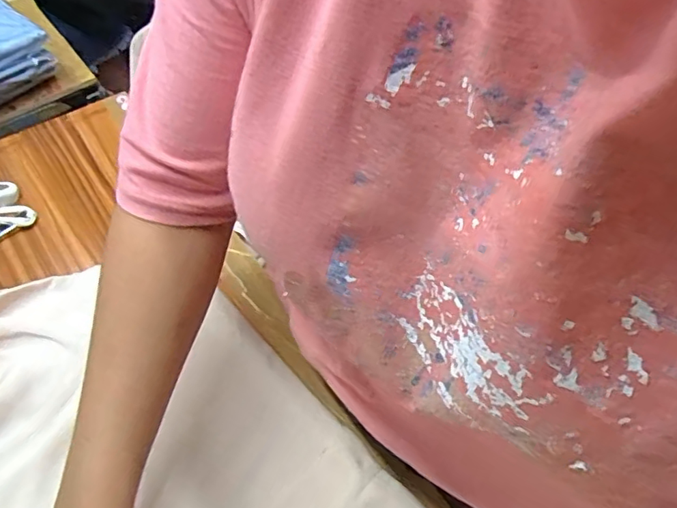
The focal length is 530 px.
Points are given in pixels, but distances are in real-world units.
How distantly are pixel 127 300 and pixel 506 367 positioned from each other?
0.728ft

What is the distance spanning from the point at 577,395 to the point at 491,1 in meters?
0.120

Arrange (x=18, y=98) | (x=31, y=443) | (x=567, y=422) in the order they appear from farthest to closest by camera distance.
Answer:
(x=18, y=98) > (x=31, y=443) > (x=567, y=422)

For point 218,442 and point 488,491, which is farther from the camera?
point 218,442

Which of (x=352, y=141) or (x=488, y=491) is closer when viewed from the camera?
(x=352, y=141)

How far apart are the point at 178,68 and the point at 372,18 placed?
127mm

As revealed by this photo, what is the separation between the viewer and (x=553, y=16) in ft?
0.486

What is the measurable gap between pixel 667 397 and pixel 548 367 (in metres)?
0.032

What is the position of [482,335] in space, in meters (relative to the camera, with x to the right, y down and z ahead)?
(0.050, 0.028, 0.184)

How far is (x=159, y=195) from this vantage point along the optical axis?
0.303 metres

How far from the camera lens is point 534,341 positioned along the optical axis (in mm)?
166

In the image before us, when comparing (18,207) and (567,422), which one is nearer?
(567,422)

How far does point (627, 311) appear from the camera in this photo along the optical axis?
153mm

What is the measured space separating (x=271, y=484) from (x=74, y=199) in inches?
14.73

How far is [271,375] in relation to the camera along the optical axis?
43.9cm

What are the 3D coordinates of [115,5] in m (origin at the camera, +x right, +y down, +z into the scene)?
(-0.543, -0.603, 1.262)

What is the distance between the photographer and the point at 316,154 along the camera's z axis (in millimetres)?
199

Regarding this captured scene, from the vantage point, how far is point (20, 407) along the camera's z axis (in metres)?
0.410

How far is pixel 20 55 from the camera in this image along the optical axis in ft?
1.931

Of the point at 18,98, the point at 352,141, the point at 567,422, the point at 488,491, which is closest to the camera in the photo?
the point at 567,422

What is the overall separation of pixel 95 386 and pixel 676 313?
0.970ft

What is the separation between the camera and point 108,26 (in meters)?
1.244

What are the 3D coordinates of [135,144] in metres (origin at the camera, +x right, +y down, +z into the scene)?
(-0.118, -0.063, 0.301)
